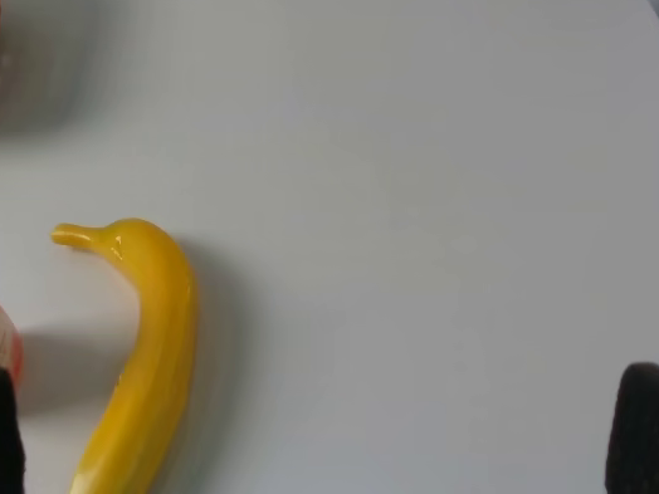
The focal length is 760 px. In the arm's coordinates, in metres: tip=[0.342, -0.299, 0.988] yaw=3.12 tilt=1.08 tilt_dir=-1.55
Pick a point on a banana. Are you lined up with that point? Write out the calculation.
Banana: at (127, 446)
Spot straight below the gripper: below the picture
Gap right in the picture: about -0.084 m
Gap up in the picture: about 0.081 m
Picture right, in the arm's axes = (cos(yaw), sin(yaw)) = (cos(3.12), sin(3.12)) = (-1.000, 0.022)
Picture up, in the arm's axes = (-sin(yaw), cos(yaw)) = (-0.022, -1.000)
Move = gap right * picture right + gap up * picture up = -0.084 * (-1.000, 0.022) + 0.081 * (-0.022, -1.000) = (0.082, -0.083) m
Target = tip + move = (0.342, -0.299) + (0.082, -0.083) = (0.424, -0.382) m
Distance to move = sqrt(0.082^2 + (-0.083)^2) = 0.117 m
Lined up (within 0.02 m)? 0.117 >= 0.02, so no
